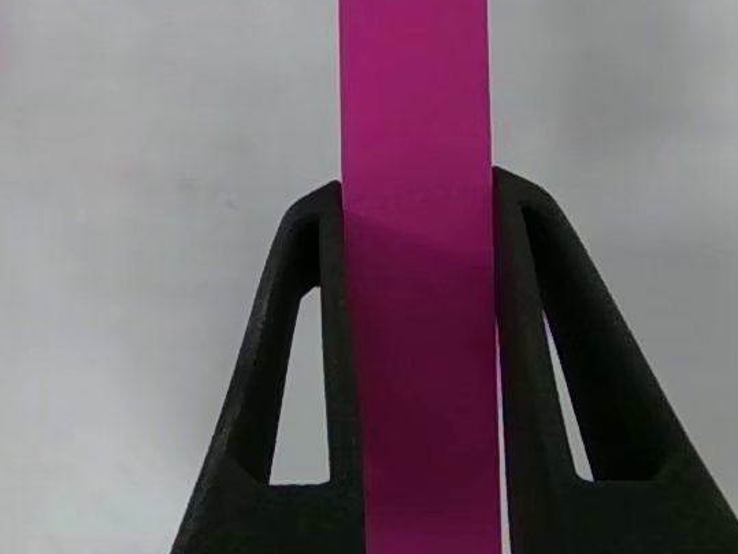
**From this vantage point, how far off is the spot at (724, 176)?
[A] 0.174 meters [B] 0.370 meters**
[A]

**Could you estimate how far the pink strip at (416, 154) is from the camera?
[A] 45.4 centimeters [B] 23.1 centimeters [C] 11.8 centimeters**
[C]

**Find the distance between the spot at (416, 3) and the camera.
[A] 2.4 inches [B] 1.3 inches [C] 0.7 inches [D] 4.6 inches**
[D]

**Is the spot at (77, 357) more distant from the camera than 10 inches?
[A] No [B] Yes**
[A]

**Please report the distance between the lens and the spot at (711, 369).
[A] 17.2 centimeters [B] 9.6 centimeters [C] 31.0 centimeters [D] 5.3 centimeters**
[A]

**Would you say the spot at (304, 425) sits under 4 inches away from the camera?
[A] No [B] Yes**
[A]

